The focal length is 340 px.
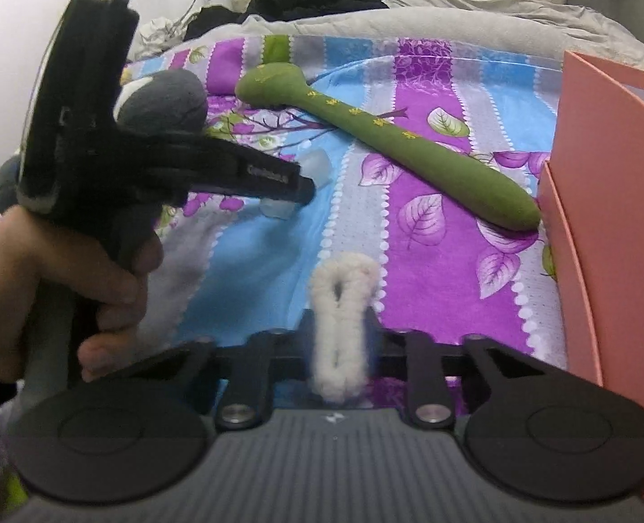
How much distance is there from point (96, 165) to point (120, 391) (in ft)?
0.27

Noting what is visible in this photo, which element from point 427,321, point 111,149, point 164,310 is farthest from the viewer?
point 164,310

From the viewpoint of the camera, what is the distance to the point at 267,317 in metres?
0.18

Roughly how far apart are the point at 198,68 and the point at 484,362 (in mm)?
603

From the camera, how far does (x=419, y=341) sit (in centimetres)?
9.2

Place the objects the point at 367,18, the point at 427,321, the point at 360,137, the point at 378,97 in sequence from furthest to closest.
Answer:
the point at 367,18
the point at 378,97
the point at 360,137
the point at 427,321

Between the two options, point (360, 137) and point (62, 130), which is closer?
point (62, 130)

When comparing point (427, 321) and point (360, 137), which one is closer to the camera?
point (427, 321)

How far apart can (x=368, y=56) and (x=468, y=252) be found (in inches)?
14.69

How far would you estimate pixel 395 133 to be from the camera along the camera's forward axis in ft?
0.87

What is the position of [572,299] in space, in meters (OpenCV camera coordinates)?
(0.126, 0.022, 0.134)

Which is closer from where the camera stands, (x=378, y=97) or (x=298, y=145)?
(x=298, y=145)

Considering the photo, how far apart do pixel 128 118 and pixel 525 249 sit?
368mm

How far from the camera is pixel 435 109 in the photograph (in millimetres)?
322

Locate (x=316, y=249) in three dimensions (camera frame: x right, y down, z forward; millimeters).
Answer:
(-4, -8, 214)

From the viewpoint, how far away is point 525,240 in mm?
189

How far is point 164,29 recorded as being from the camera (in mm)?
1281

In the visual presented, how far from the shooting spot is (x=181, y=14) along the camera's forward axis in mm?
1491

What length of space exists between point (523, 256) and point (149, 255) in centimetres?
21.4

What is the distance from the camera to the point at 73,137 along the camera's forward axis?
84 mm

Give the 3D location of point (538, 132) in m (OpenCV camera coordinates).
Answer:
(0.224, -0.130, 0.275)

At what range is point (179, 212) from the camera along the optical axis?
0.27 m

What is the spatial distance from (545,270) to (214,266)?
0.690 feet
